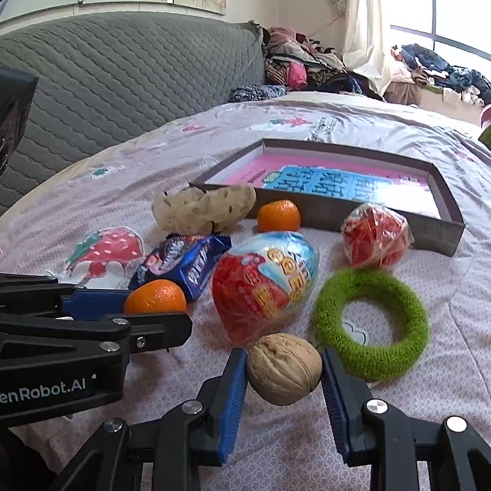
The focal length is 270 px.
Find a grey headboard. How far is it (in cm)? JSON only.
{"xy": [125, 88], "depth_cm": 60.8}
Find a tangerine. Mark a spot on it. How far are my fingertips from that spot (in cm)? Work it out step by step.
Where the fingertips would meet: pixel (287, 360), depth ≈ 12.9 cm
Tangerine: pixel (279, 215), depth ≈ 23.7 cm
Ahead = object depth - fingertip depth = 23.7 - 12.9 = 10.8 cm
Right of the fingertips ≈ -0.7 cm
Down from the fingertips ≈ -10.0 cm
Total distance = √(ahead² + right² + down²) = √(10.8² + (-0.7)² + (-10.0)²) = 14.7 cm
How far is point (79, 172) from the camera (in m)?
0.455
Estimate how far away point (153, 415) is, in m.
0.126
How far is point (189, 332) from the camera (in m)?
0.137
